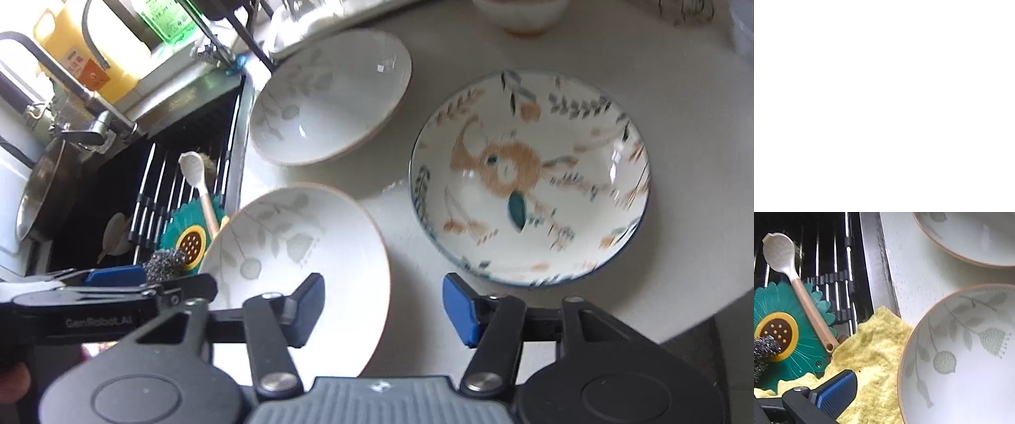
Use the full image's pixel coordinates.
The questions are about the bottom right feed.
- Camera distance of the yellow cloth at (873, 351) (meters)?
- 0.264m
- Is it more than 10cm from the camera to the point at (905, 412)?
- Yes
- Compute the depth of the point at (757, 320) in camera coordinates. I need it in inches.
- 14.9in
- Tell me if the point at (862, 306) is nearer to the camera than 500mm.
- Yes
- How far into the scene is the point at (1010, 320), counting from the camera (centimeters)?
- 24.7cm
